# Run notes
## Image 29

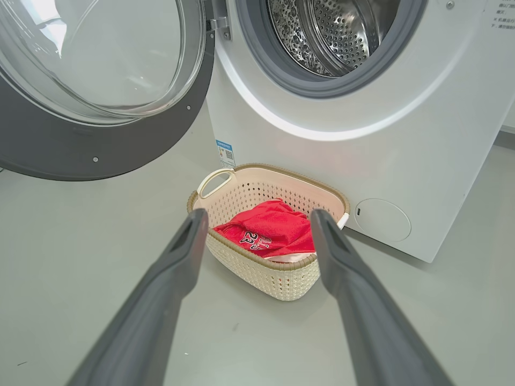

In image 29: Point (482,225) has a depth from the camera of 59.6 cm.
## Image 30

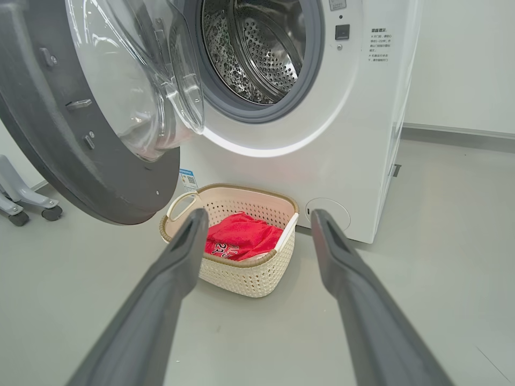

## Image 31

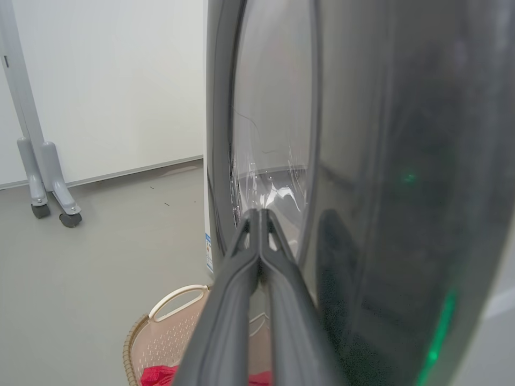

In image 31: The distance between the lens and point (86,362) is 43.6 cm.
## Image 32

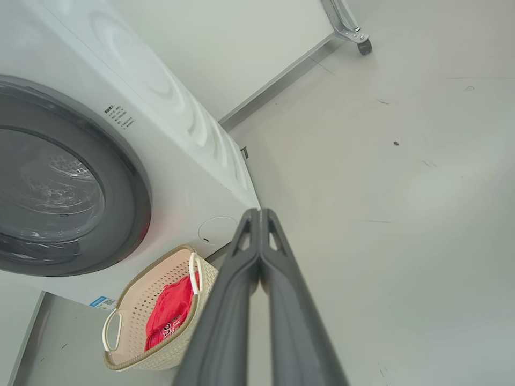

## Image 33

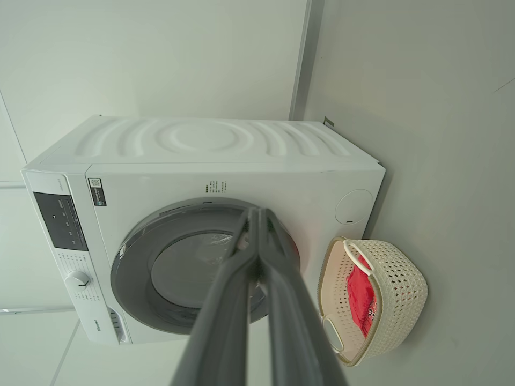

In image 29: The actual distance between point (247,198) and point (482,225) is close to 53.9 cm.
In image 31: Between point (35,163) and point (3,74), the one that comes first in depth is point (3,74).
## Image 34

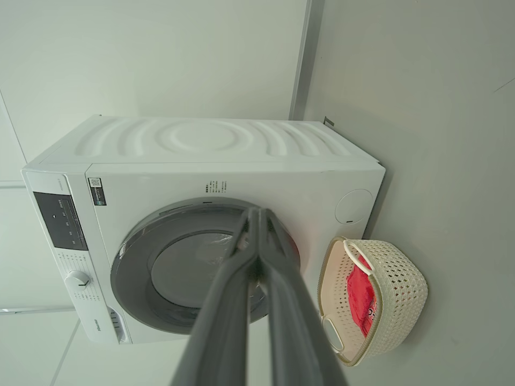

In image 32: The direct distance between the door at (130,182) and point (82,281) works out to 40.4 cm.
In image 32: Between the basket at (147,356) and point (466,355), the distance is 53.7 cm.
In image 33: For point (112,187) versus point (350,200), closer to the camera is point (112,187).
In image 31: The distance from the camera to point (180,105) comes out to 102.6 cm.
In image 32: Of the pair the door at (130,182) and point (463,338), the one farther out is the door at (130,182).
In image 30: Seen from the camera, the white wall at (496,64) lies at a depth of 78.8 cm.
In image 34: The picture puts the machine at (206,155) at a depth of 58.9 cm.
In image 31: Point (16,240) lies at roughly 72.7 cm from the camera.
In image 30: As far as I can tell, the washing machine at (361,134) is 48.5 cm from the camera.
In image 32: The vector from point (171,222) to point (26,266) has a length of 31.8 cm.
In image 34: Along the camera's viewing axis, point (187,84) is 96.9 cm out.
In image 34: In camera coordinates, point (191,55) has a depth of 92.8 cm.
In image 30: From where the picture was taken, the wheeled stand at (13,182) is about 92.3 cm away.
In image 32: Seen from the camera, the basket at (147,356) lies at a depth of 48.8 cm.
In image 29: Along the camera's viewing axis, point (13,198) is 84.7 cm out.
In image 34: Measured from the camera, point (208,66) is 95.6 cm away.
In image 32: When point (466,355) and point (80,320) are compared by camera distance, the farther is point (80,320).
